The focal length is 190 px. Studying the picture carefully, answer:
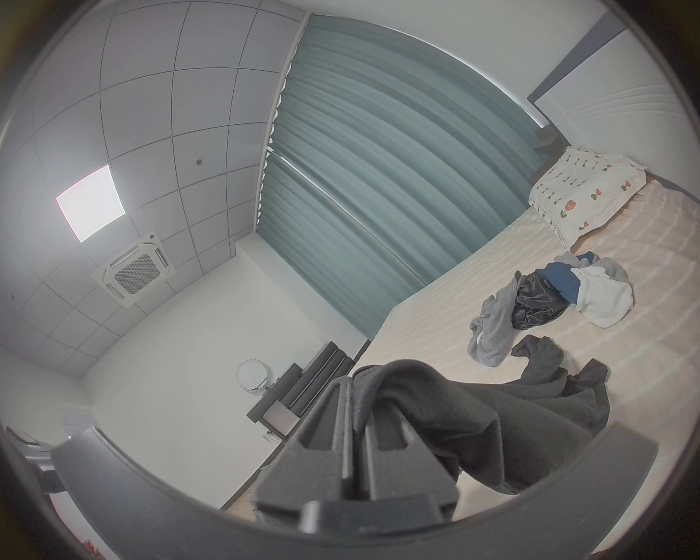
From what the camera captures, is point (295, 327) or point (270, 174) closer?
point (270, 174)

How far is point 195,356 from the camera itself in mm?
2270

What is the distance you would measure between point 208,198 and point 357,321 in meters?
2.805

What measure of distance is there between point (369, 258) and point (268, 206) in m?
1.799

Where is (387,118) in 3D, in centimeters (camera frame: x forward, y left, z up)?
(123.2, -30.8, 132.5)

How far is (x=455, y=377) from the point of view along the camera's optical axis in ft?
1.803

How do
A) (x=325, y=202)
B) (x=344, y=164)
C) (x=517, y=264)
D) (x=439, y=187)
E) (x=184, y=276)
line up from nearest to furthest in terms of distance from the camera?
(x=517, y=264) < (x=439, y=187) < (x=344, y=164) < (x=325, y=202) < (x=184, y=276)

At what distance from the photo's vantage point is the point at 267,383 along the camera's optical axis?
251.9cm

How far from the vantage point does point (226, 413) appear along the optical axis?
6.847 ft

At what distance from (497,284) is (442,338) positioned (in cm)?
35.4

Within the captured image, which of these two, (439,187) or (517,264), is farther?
(439,187)

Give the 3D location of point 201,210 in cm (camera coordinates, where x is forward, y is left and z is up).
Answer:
(193.2, 188.2, 88.8)

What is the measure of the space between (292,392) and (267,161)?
316.5 centimetres

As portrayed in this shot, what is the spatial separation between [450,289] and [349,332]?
2.282 metres

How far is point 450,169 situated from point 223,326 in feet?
11.598

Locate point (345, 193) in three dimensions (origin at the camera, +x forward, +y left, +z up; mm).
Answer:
(1866, 45, 909)

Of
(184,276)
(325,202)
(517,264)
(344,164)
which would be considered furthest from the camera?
(184,276)

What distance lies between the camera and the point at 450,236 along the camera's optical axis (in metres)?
1.533

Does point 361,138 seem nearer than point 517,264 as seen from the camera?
No

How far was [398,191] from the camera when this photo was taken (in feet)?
5.142

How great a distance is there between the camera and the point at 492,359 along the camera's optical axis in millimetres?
445

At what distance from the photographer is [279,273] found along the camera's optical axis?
3.099 meters

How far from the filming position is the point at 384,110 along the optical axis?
1.200 metres
